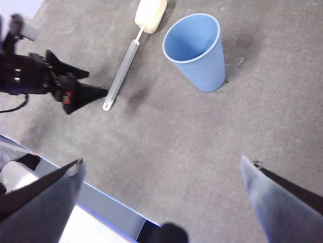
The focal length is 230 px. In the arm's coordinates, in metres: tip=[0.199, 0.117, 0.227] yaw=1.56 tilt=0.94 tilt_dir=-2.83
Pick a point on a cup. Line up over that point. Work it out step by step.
Cup: at (207, 68)
Going straight down, the gripper lands at: (227, 211)
Offset right in the image ≈ 0.010 m, after correcting for the viewing angle (in raw pixels, the point is left of the landing spot)
Offset up in the image ≈ 0.177 m
Image right, in the arm's axes = (cos(yaw), sin(yaw)) = (cos(1.56), sin(1.56)) = (0.011, 1.000)
Image up, in the arm's axes = (-sin(yaw), cos(yaw)) = (-1.000, 0.011)
Move = offset right × image right + offset up × image up = 0.010 × (0.011, 1.000) + 0.177 × (-1.000, 0.011) = (-0.177, 0.012) m
Target = tip + move = (0.199, 0.117) + (-0.177, 0.012) = (0.022, 0.129) m
Distance to move = √((-0.177)² + 0.012²) = 0.177 m
Already lined up (within 0.02 m)? 0.177 ≥ 0.02, so no
